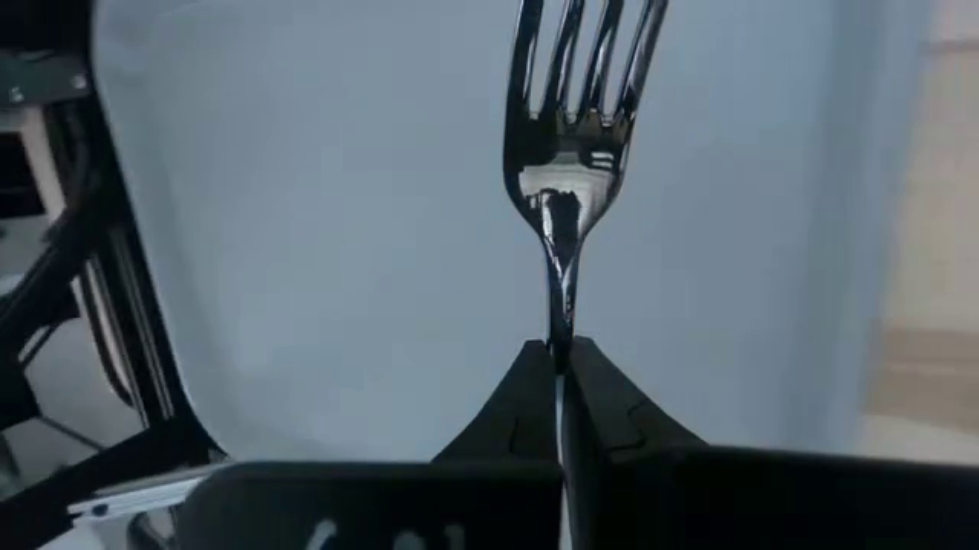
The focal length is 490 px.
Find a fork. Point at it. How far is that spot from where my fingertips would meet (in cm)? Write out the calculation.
Where the fingertips would meet: pixel (541, 361), depth ≈ 10.9 cm
Fork: pixel (566, 147), depth ≈ 10.0 cm
Forward = object depth − fingertip depth = 10.0 − 10.9 = -0.9 cm
Right of the fingertips ≈ 0.4 cm
Down from the fingertips ≈ -4.5 cm
Straight-line distance = √(forward² + right² + down²) = √((-0.9)² + 0.4² + (-4.5)²) = 4.6 cm
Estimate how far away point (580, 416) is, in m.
0.073
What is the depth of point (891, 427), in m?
0.185
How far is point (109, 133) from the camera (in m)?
0.356
